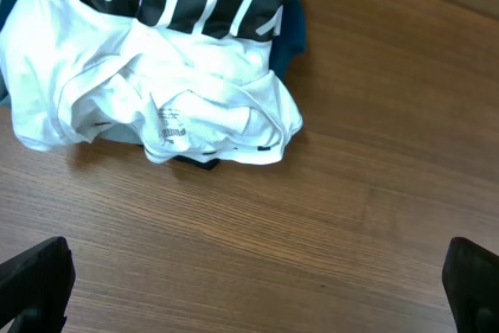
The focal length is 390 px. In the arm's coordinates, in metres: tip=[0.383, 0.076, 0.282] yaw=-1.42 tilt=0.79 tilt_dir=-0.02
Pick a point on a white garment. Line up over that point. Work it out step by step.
White garment: at (101, 71)
Going straight down, the gripper lands at: (206, 250)
Gap right in the picture ≈ -0.088 m
Gap up in the picture ≈ 0.124 m
Picture right, in the arm's axes = (cos(yaw), sin(yaw)) = (cos(-1.42), sin(-1.42)) = (0.150, -0.989)
Picture up, in the arm's axes = (-sin(yaw), cos(yaw)) = (0.989, 0.150)
Move = gap right × picture right + gap up × picture up = -0.088 × (0.150, -0.989) + 0.124 × (0.989, 0.150) = (0.109, 0.106) m
Target = tip + move = (0.383, 0.076) + (0.109, 0.106) = (0.492, 0.182) m
Distance to move = √(0.109² + 0.106²) = 0.152 m
Already lined up (within 0.02 m)? 0.152 ≥ 0.02, so no
